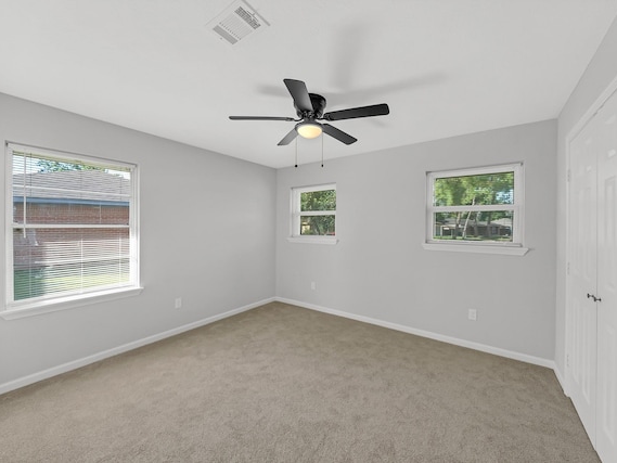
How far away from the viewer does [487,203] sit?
9.64ft

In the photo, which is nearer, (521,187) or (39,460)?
(39,460)

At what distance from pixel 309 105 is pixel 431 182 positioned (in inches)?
85.2

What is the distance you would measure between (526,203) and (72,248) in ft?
15.2

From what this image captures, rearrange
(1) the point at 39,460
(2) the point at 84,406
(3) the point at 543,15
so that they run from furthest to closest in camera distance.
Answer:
(2) the point at 84,406, (1) the point at 39,460, (3) the point at 543,15

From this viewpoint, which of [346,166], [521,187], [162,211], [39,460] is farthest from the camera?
[346,166]

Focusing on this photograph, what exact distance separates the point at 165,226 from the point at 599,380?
13.3 feet

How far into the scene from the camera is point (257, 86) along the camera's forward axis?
203cm

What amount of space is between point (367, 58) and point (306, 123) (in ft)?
1.94

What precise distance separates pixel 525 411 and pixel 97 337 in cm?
388

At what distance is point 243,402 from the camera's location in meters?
2.06

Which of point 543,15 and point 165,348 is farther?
point 165,348

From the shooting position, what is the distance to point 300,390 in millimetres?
2199

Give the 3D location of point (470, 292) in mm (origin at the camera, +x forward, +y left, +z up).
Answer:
(2934, -1876, -702)

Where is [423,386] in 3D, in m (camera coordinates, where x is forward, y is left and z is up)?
(2.22, -1.00, -1.34)

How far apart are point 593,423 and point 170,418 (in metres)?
2.78

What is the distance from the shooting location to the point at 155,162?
3.22m

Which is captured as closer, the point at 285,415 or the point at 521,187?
the point at 285,415

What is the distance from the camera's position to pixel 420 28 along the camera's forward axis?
4.62ft

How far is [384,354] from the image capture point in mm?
2811

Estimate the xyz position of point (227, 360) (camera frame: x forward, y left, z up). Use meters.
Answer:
(2.73, 0.83, -1.33)

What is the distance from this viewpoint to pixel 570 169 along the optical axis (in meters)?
2.02

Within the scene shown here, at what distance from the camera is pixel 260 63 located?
1754mm
